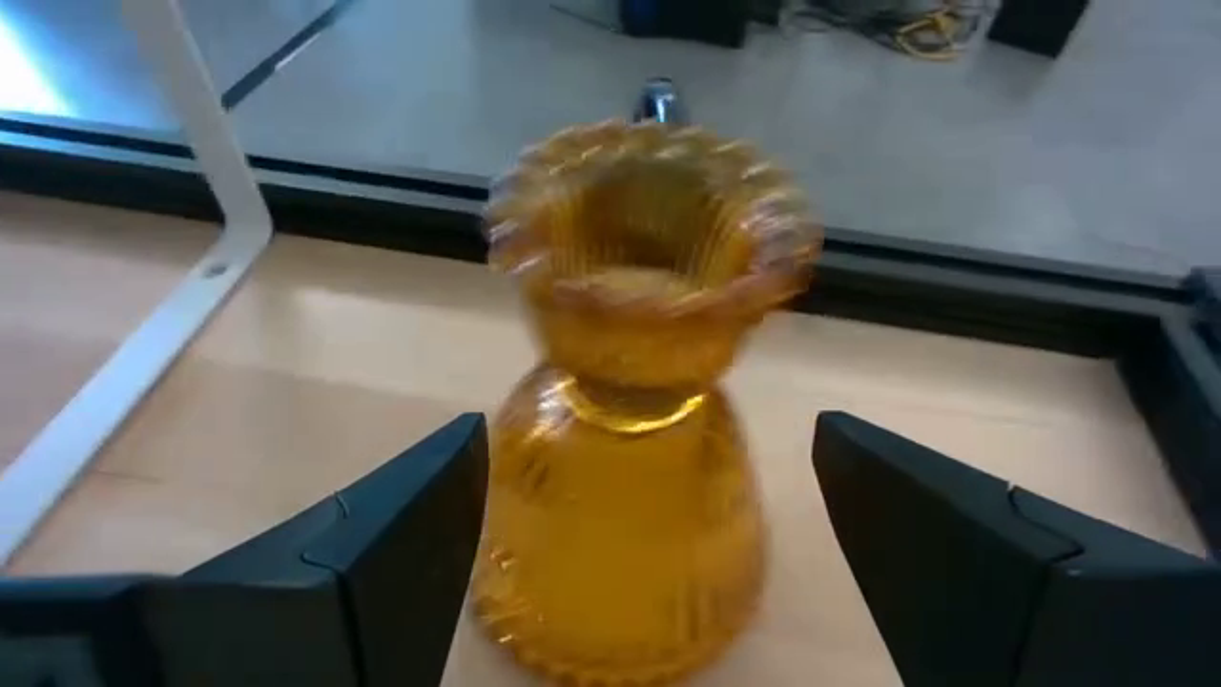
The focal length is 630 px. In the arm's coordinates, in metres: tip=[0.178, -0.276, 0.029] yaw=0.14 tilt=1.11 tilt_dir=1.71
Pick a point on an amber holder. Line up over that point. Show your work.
Amber holder: at (630, 413)
Going straight down, the gripper lands at: (671, 450)
Offset right in the picture ~ -0.007 m
Offset up in the picture ~ 0.000 m
Picture right, in the arm's axes = (cos(yaw), sin(yaw)) = (cos(0.14), sin(0.14)) = (0.990, 0.140)
Picture up, in the arm's axes = (-sin(yaw), cos(yaw)) = (-0.140, 0.990)
Move = offset right * picture right + offset up * picture up = -0.007 * (0.990, 0.140) + 0.000 * (-0.140, 0.990) = (-0.007, -0.001) m
New position = tip + move = (0.178, -0.276) + (-0.007, -0.001) = (0.171, -0.277) m
Distance to move = sqrt((-0.007)**2 + (-0.001)**2) = 0.007 m
Lined up before the move (within 0.02 m)? 0.007 < 0.02, so yes
